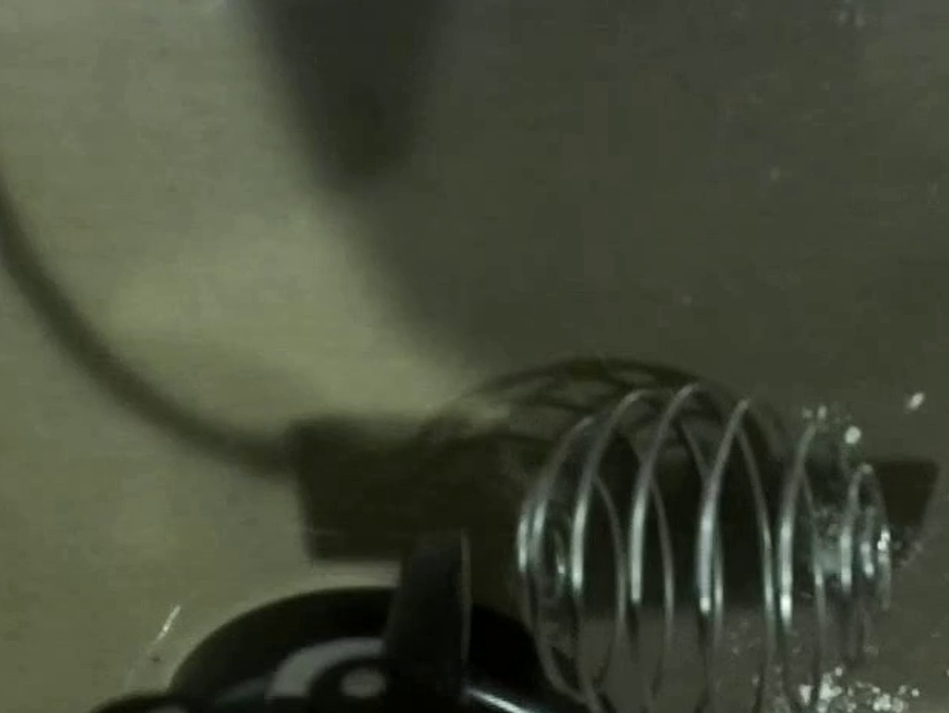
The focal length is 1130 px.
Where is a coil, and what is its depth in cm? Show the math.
Pixel: (705, 510)
Opposite edges: (515, 561), (891, 561)
Size in pixels = 891 − 515 = 376 px
Real size ≈ 6.7 cm
Distance = focal length × real size / size in pixels = 1130 × 6.7 / 376 = 20.1 cm
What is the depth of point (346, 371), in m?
0.18
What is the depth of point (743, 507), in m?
0.19
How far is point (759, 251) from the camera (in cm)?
16.8
